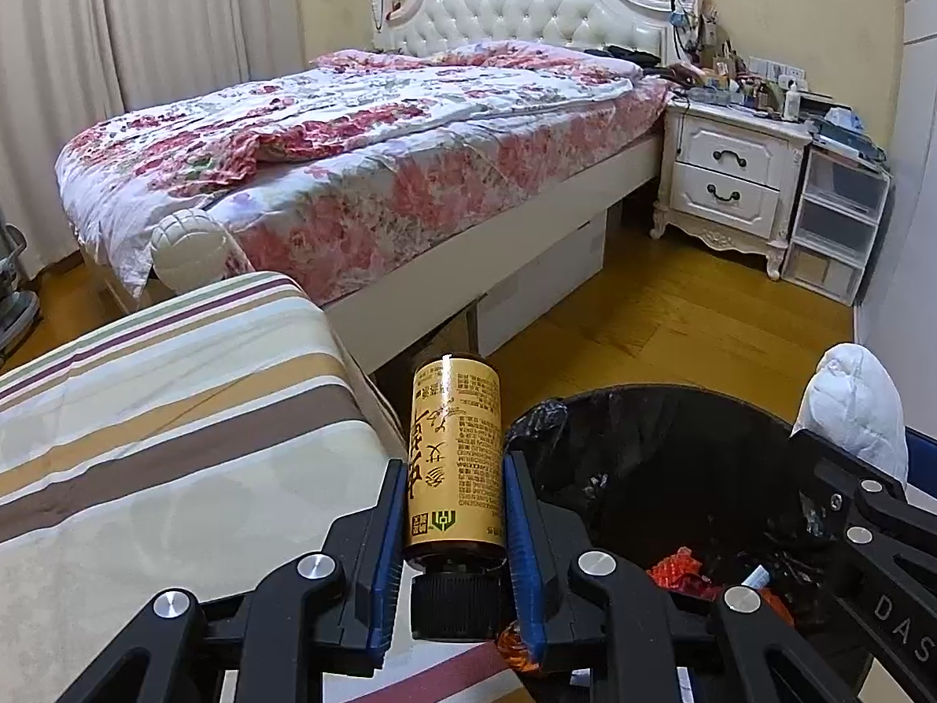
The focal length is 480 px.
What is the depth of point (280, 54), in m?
2.523
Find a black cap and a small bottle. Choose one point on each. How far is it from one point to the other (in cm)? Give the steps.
Black cap: at (454, 604), depth ~ 9.4 cm
Small bottle: at (454, 434), depth ~ 10.9 cm
Offset across the image ~ 3.5 cm
Depth offset = 10.9 - 9.4 = 1.5 cm
Distance = sqrt(offset across the image**2 + depth offset**2) = sqrt(3.5**2 + 1.5**2) = 3.8 cm
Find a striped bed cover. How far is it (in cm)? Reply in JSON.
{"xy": [192, 445], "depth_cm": 21.1}
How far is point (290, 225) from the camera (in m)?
0.595
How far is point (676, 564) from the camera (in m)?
0.294
